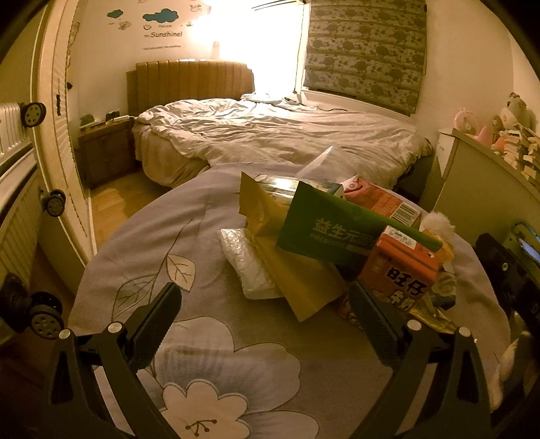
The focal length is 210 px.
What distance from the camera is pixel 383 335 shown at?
66 mm

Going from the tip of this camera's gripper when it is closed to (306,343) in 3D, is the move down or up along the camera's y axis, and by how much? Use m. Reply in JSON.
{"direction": "down", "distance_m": 0.060}

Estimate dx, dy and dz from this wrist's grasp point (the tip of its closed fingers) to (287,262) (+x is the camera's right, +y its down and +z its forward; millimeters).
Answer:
(18, -6, 33)

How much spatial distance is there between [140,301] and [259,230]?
128 millimetres

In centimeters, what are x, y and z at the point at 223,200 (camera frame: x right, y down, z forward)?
(-6.1, -3.6, 29.3)

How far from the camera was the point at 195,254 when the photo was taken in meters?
0.209

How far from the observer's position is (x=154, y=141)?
111.7cm

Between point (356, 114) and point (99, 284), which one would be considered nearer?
point (99, 284)

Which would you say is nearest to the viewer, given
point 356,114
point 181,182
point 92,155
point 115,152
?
point 181,182

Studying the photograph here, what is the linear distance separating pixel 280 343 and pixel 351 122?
1709 millimetres

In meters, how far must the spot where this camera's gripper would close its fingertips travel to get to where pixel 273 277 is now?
0.032

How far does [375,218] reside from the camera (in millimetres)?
135

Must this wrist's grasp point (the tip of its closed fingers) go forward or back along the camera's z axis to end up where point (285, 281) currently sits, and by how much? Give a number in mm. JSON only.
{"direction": "forward", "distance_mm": 26}

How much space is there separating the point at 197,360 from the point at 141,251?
5.26 inches

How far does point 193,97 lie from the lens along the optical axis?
184.4 centimetres

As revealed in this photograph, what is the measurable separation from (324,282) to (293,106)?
85.82 inches

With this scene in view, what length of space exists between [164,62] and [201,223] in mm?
2195

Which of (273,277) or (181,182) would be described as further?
(181,182)

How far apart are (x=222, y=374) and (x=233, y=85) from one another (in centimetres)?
269.5

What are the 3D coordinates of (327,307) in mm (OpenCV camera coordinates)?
(56, 75, 174)

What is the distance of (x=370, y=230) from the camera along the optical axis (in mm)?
137

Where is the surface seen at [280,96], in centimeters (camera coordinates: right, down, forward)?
(17.2, -152.5, 209.8)

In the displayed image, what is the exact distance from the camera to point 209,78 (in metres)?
1.841

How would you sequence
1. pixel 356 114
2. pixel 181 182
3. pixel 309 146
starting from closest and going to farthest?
pixel 309 146 < pixel 181 182 < pixel 356 114

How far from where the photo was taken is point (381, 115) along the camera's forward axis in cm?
139.2

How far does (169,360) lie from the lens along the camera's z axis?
0.120 m

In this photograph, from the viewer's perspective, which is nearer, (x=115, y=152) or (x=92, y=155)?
(x=92, y=155)
